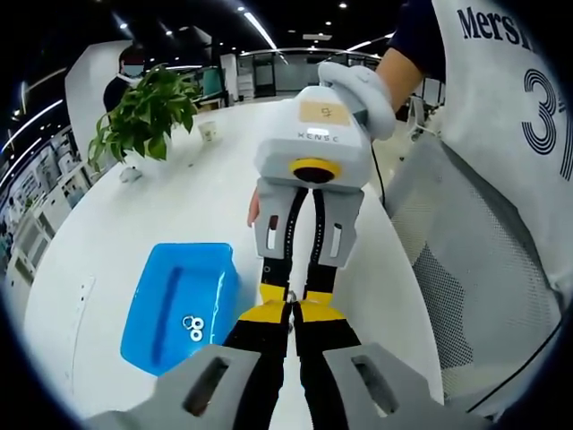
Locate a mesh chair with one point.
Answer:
(430, 241)

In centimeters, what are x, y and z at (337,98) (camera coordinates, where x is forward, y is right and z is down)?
(8.6, 2.6, -6.4)

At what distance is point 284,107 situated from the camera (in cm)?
8.7

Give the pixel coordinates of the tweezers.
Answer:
[288, 300]

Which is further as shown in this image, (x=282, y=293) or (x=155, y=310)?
(x=155, y=310)

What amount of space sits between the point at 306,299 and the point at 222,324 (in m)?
0.095

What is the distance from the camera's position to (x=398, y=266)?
0.757 ft

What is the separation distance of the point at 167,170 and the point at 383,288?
645 mm

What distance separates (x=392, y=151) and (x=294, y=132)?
288.8 cm

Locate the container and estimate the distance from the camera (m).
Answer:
[161,296], 0.198 m

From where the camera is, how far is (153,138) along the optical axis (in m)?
0.379

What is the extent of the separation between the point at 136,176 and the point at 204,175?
0.325 m

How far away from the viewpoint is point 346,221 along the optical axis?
14.0 centimetres

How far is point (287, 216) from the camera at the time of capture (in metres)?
0.147

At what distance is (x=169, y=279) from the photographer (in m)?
0.224

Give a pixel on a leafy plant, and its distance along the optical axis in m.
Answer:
(144, 116), 0.300 m

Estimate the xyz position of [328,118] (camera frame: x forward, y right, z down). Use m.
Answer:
(0.082, 0.019, -0.047)

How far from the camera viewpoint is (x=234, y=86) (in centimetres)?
489.9

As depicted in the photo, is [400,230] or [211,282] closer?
[211,282]

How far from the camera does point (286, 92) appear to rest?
5181mm

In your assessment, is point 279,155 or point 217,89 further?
point 217,89
